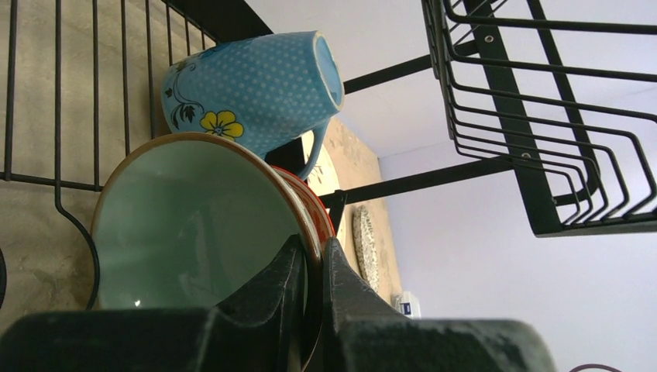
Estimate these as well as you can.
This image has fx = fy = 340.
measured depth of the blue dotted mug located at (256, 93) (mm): 205
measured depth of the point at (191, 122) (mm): 213
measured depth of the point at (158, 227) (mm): 168
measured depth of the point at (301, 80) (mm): 203
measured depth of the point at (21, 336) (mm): 32
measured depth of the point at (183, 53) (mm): 270
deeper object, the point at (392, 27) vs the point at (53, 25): point at (392, 27)
